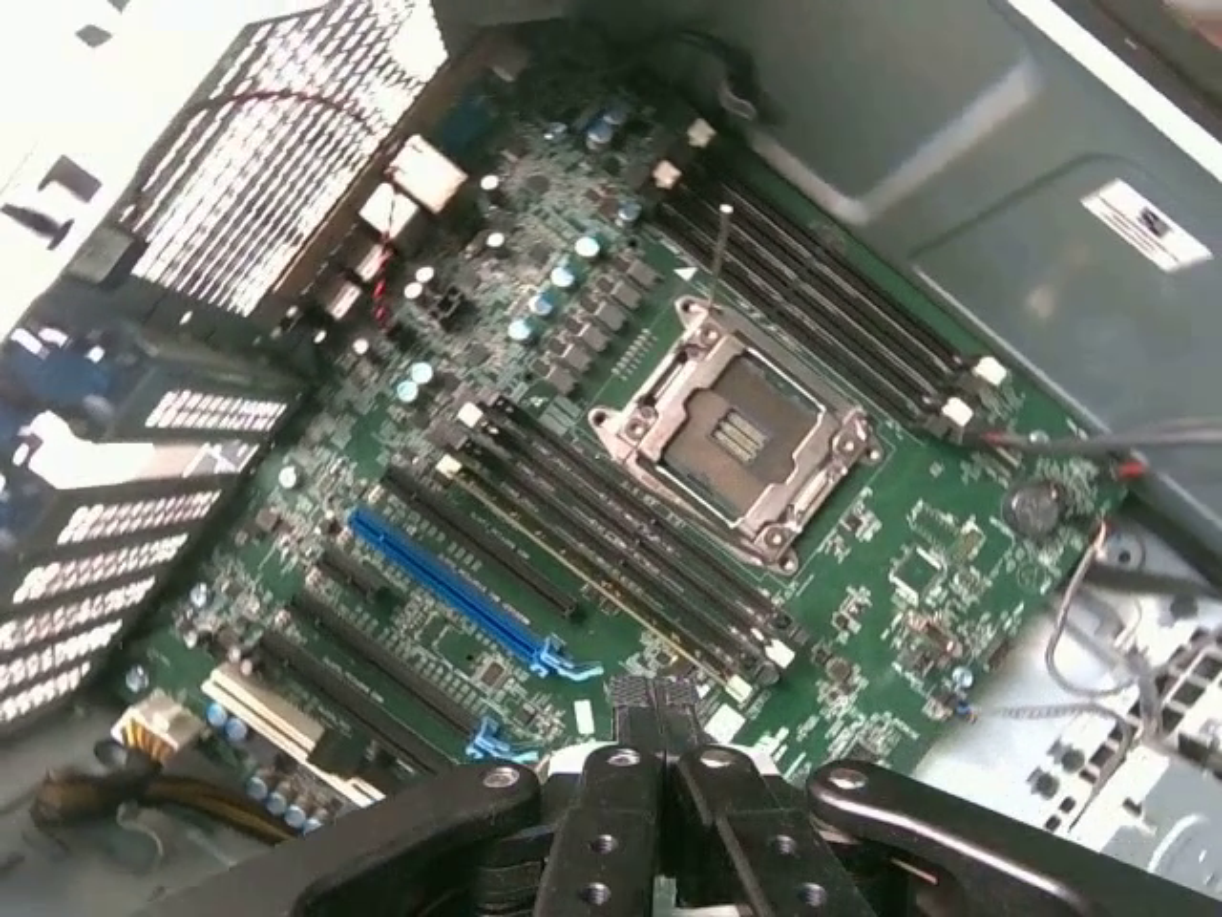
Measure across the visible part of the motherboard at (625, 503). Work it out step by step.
Real span ≈ 27.1 cm
Opposite edges: (421, 773), (837, 225)
Span in pixels = √((837 − 421)² + (773 − 225)²) = 688 px
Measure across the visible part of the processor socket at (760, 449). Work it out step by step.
Real span ≈ 8.4 cm
Opposite edges: (652, 373), (827, 496)
Span in pixels = √((827 − 652)² + (496 − 373)²) = 214 px
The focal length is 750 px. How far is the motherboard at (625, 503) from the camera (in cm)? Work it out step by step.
Depth = focal length × real span ÷ span in pixels = 750 × 27.1 ÷ 688 = 29.5 cm
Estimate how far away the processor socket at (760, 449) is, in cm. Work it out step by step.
Depth = focal length × real span ÷ span in pixels = 750 × 8.4 ÷ 214 = 29.4 cm
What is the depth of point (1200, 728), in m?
0.290
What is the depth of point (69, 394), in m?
0.178
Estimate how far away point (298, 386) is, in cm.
28.4
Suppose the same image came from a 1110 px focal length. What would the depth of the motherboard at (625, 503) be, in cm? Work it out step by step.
Depth = focal length × real span ÷ span in pixels = 1110 × 27.1 ÷ 688 = 43.7 cm
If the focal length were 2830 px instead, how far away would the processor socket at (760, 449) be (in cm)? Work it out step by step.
Depth = focal length × real span ÷ span in pixels = 2830 × 8.4 ÷ 214 = 111.1 cm
